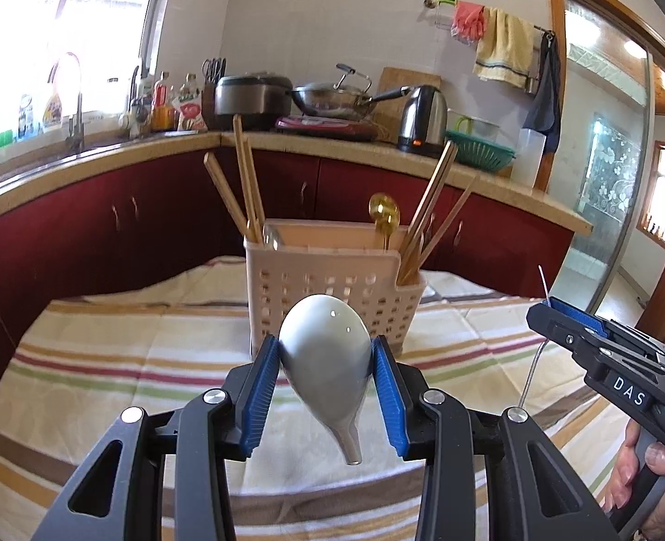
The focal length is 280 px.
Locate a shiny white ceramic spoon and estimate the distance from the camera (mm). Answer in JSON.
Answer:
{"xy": [326, 357], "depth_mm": 108}

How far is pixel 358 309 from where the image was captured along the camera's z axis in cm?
28.0

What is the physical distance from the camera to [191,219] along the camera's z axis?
0.80 m

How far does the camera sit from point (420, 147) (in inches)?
30.27

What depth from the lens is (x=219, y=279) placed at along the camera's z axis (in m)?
0.47

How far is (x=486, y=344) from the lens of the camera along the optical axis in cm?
37.5

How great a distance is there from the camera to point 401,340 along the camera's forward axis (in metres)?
0.33

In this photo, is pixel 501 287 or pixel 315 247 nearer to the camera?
pixel 315 247

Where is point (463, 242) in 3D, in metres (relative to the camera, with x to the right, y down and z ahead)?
(0.348, -0.075, 0.698)

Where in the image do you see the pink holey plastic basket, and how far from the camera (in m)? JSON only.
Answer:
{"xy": [326, 285], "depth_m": 0.257}

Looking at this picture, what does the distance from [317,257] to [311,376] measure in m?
0.14

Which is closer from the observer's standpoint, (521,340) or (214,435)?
(214,435)

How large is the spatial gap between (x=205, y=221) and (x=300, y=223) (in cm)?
70.9

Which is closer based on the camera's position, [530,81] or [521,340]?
[521,340]

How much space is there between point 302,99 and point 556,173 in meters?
1.23

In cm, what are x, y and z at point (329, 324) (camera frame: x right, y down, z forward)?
(-0.1, 2.1, 11.1)

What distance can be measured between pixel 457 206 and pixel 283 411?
0.951 feet

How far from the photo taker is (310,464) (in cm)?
20.8

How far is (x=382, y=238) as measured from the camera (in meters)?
0.31
